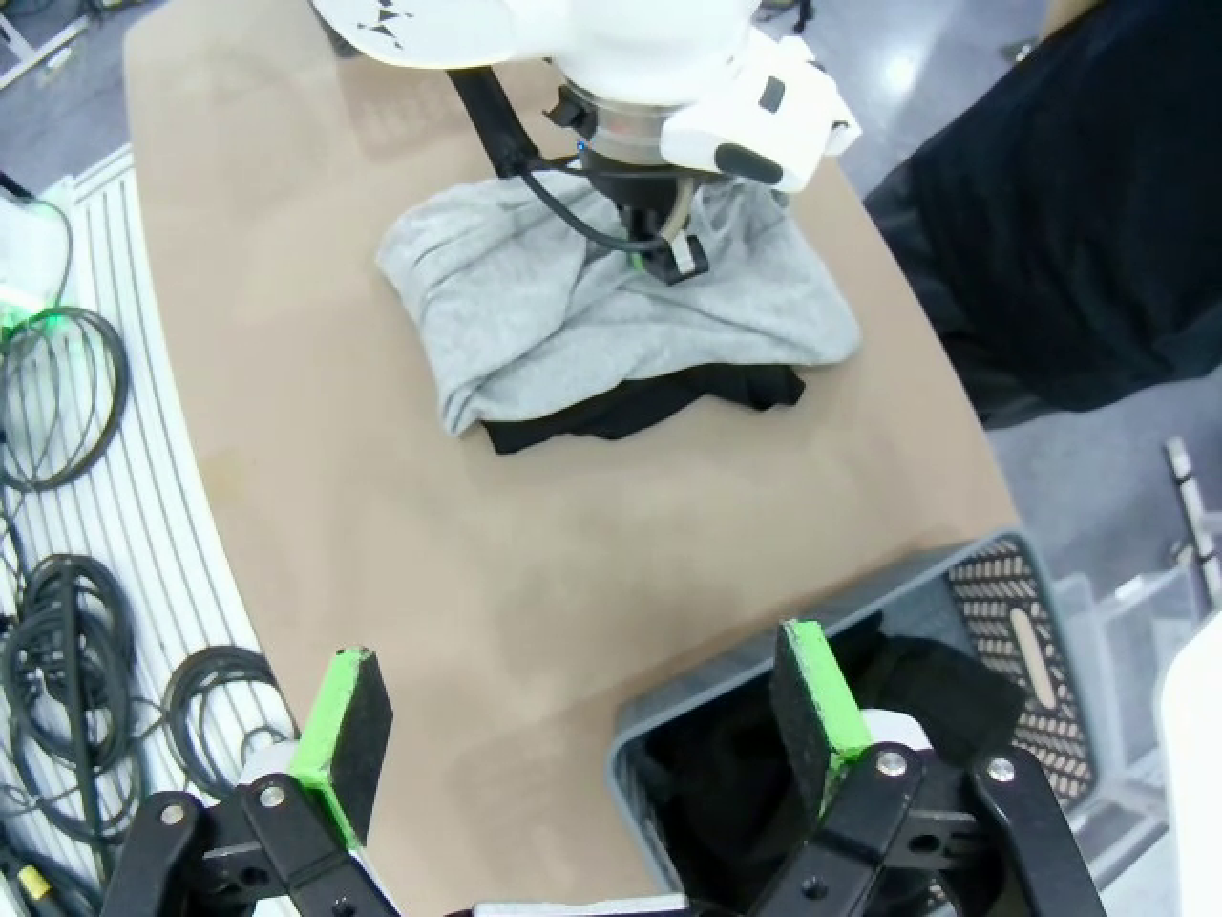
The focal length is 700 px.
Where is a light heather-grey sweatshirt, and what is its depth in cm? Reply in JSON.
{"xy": [554, 316], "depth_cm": 47.2}
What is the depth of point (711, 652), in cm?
49.5
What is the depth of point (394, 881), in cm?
46.0
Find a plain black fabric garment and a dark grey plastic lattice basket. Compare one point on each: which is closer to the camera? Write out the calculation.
Plain black fabric garment: at (632, 405), depth ≈ 49.3 cm
Dark grey plastic lattice basket: at (1024, 640), depth ≈ 42.7 cm
Depths: 42.7 < 49.3
Closer: dark grey plastic lattice basket
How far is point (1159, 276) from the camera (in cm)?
39.2
